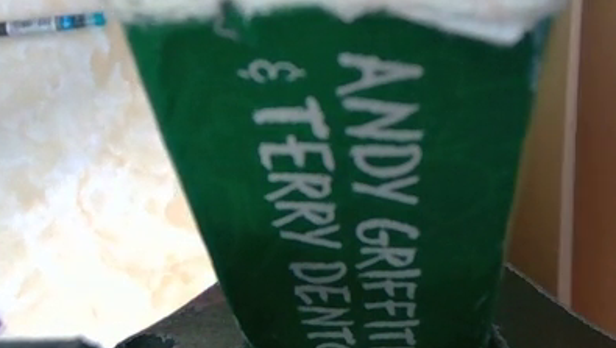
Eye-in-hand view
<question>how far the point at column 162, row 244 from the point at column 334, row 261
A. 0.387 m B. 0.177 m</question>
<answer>A</answer>
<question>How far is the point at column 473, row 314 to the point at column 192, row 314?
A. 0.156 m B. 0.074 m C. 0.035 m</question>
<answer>C</answer>
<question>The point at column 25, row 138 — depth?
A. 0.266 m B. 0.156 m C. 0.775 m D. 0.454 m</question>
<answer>D</answer>
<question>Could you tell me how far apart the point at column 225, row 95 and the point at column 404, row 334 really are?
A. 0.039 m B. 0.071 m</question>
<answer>A</answer>
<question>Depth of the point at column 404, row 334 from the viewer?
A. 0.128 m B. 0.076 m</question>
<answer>B</answer>
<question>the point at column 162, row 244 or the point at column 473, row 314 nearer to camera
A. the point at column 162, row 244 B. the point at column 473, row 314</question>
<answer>B</answer>
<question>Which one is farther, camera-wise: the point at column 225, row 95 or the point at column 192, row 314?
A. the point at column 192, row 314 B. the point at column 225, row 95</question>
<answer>A</answer>
